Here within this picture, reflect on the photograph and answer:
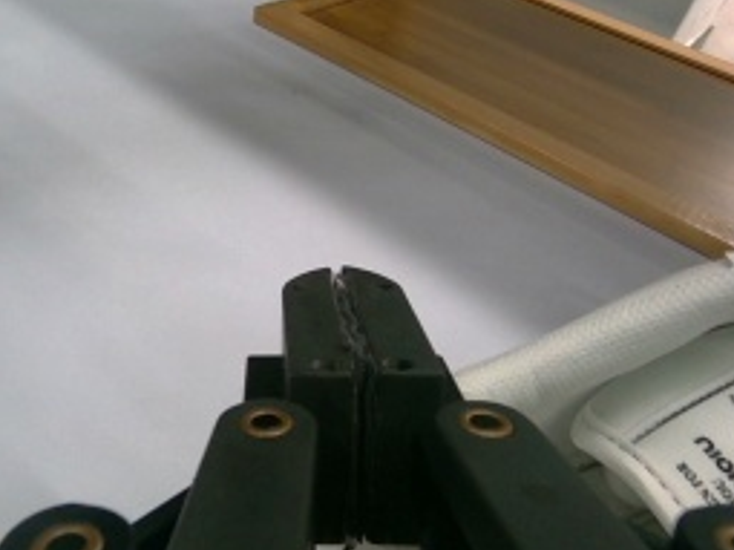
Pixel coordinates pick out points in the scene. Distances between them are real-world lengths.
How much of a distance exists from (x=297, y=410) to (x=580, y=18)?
0.494 metres

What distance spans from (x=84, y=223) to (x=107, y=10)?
206mm

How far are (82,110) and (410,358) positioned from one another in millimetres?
278

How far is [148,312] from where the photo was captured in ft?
0.724

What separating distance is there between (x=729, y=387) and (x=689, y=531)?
7.1 cm

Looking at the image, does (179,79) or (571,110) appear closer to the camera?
(179,79)

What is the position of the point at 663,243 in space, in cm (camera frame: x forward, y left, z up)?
(31.6, -13.8, 1.5)

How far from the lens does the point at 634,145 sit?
0.370m

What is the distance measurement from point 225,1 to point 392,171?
8.02 inches

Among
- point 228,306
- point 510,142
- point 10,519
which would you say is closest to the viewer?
point 10,519

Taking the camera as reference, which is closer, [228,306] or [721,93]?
[228,306]

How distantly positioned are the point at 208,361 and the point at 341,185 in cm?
12.0

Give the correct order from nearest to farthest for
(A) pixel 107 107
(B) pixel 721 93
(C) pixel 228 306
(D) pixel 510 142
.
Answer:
(C) pixel 228 306
(A) pixel 107 107
(D) pixel 510 142
(B) pixel 721 93

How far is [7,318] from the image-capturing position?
0.673ft

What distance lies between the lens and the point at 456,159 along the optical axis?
0.332 metres

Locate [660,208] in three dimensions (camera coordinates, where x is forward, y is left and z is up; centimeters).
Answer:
(32.0, -13.9, 3.2)

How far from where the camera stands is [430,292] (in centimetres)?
25.9

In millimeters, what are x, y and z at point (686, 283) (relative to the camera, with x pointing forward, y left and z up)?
(112, -53, -2)

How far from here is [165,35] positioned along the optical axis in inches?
14.57

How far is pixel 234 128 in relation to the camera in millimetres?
315

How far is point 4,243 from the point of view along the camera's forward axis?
22.9 centimetres

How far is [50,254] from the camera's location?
0.230 m

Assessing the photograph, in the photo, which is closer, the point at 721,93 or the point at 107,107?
the point at 107,107
